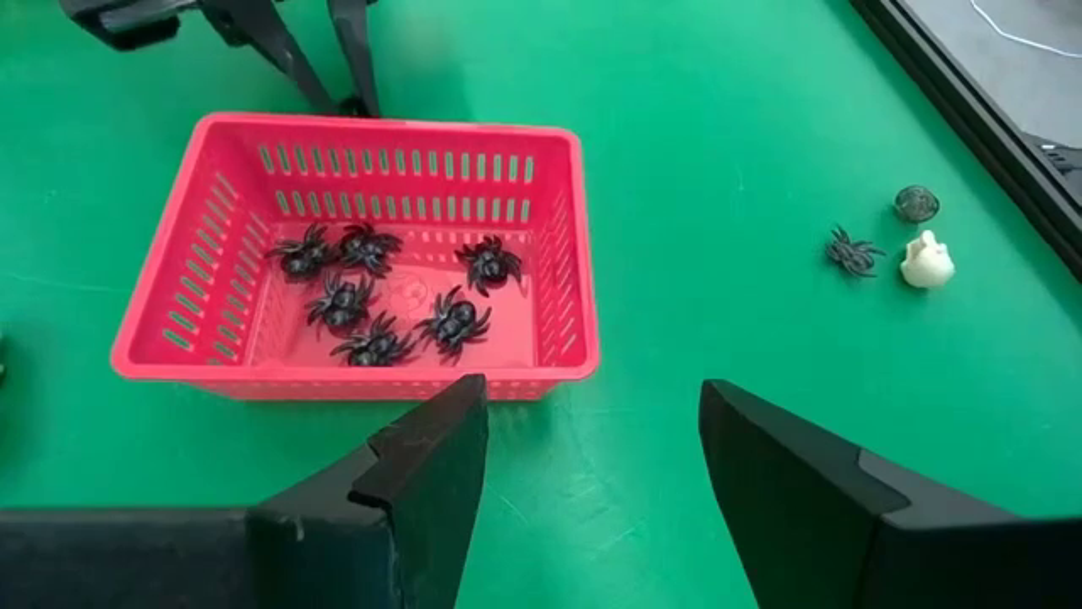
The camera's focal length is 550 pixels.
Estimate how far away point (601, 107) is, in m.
0.336
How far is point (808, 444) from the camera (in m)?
0.075
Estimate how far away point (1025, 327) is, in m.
0.287
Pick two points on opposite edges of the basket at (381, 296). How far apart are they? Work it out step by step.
Actual span ≈ 15.4 cm
Edge pixels: (149, 255), (590, 260)
Apparent span = sqrt((590 - 149)^2 + (260 - 255)^2) = 441 px
